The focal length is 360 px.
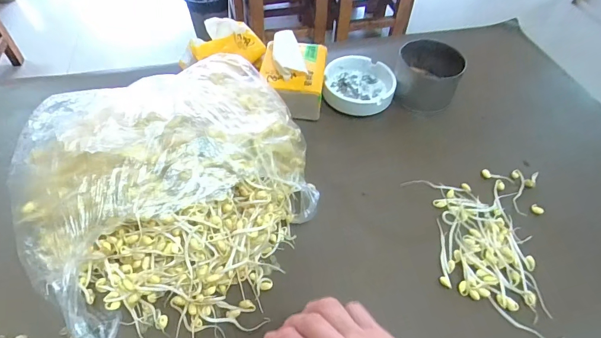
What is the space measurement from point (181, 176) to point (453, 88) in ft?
1.226

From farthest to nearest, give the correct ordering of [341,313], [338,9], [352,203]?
[338,9], [352,203], [341,313]

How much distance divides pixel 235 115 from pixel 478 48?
612 mm

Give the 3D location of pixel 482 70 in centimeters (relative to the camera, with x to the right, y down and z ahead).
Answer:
(38.6, -21.0, 77.5)

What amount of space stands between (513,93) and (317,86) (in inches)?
19.56

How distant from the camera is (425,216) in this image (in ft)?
1.320

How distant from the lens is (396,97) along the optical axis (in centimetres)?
50.2

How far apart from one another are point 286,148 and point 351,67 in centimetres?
22.0

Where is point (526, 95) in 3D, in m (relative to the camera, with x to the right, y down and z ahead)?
(0.439, -0.143, 0.709)

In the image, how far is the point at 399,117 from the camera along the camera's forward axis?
51.0cm

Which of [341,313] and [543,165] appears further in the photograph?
[543,165]

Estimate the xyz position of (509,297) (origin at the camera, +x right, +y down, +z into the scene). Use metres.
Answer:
(0.194, 0.119, 0.339)

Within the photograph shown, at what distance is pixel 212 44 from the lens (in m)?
0.497

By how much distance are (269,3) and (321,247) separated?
1904 mm

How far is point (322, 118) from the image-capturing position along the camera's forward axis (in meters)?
0.493

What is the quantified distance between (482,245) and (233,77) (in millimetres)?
315

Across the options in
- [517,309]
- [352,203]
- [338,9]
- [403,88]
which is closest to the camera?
[517,309]

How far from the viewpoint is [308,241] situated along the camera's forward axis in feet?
1.420

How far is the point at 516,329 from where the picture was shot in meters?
0.327

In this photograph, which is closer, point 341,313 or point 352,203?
point 341,313

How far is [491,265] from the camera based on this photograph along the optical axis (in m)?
0.356

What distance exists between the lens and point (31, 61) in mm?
1990

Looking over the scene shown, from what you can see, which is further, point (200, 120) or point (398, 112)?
point (398, 112)
